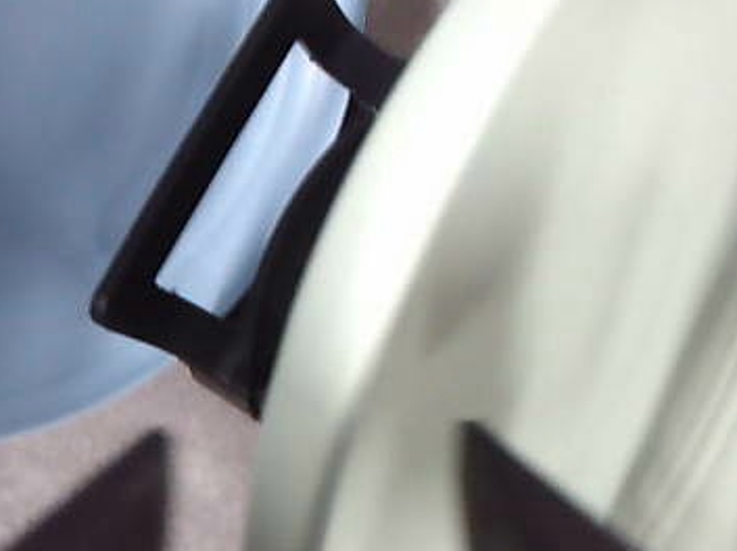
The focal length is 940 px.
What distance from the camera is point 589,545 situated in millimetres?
95

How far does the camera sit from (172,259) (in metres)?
0.26

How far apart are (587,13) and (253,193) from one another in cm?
16.8

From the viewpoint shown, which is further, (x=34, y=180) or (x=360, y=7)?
(x=360, y=7)

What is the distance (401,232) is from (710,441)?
0.497ft

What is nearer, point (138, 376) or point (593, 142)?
point (593, 142)

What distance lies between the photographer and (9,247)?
0.808ft

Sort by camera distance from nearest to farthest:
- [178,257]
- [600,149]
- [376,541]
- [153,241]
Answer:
[376,541] < [600,149] < [153,241] < [178,257]

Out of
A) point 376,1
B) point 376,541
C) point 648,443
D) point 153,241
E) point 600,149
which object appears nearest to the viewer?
point 376,541

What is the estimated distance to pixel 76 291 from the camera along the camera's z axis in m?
0.27

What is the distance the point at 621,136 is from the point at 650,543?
0.334 ft

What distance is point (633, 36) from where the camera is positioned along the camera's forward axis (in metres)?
0.15

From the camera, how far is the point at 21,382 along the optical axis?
0.819ft

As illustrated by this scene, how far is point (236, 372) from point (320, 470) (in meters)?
0.18

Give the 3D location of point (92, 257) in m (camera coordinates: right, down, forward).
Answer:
(-0.080, -0.005, 0.268)

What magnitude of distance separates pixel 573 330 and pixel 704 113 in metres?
0.05

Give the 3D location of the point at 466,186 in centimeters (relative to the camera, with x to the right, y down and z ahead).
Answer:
(1.3, -1.2, 12.4)

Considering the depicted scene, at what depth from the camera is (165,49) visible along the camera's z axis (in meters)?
0.26

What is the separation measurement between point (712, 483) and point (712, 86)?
93 millimetres

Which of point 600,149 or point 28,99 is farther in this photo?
point 28,99

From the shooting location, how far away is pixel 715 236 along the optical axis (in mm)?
201

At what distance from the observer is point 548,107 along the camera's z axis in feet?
0.45

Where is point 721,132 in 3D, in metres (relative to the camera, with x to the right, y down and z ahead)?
(0.068, -0.028, 0.186)
